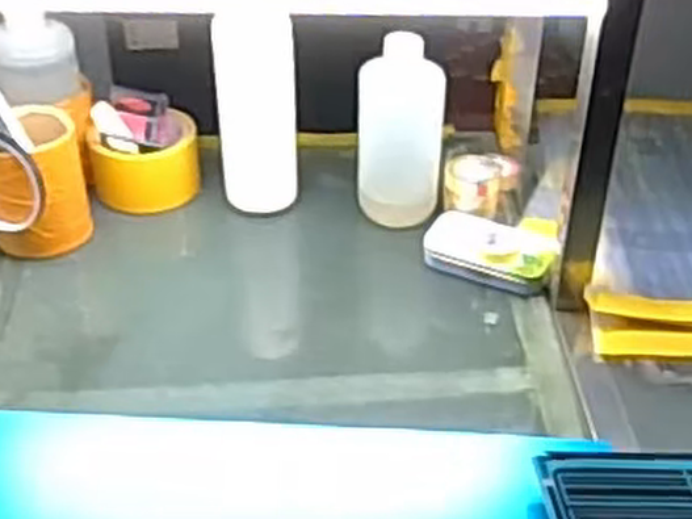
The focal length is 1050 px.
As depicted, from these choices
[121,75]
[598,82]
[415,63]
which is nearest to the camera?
[598,82]

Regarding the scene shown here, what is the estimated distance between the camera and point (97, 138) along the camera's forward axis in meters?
0.955

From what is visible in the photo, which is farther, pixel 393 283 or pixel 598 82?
pixel 393 283

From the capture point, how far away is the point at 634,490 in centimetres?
68.8

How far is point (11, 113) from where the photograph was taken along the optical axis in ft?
2.986

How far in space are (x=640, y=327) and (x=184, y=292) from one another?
0.427m

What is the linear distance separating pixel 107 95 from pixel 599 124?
1.483 feet

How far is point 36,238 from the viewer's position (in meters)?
0.895

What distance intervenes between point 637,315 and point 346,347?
0.292 m

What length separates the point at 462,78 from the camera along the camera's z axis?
1.075 meters

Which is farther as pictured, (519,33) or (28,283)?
(519,33)

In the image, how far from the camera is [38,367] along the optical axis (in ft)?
2.600

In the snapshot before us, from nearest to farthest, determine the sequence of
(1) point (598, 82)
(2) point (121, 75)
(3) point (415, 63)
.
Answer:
(1) point (598, 82) < (3) point (415, 63) < (2) point (121, 75)

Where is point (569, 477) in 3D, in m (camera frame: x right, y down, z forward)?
(0.151, 0.147, 0.691)

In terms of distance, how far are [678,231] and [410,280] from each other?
0.251 metres

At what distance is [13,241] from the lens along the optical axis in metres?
0.898

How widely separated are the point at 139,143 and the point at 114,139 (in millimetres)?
24

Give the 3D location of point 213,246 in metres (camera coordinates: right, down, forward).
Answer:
(-0.123, -0.011, 0.999)

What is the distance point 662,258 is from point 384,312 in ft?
0.866

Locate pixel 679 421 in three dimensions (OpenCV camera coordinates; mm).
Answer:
(255, 123, 776)

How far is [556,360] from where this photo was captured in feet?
2.656

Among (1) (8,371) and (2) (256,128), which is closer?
(1) (8,371)

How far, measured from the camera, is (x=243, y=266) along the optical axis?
3.322 ft
